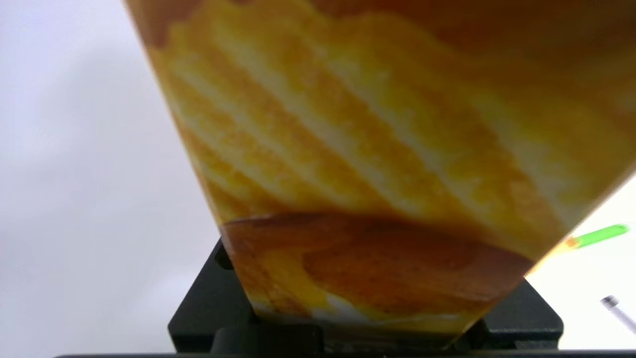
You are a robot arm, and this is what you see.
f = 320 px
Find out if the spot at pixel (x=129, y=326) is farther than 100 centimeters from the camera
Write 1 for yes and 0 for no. 0
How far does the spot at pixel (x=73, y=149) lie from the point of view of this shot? 37.0 centimeters
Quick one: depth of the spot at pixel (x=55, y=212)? 37.3 centimeters
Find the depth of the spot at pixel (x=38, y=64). 35.1 centimeters
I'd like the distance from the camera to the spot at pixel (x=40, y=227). 37.1 centimeters
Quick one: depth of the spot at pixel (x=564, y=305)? 35.1 centimeters
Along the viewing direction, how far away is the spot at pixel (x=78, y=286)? 38.4 centimeters
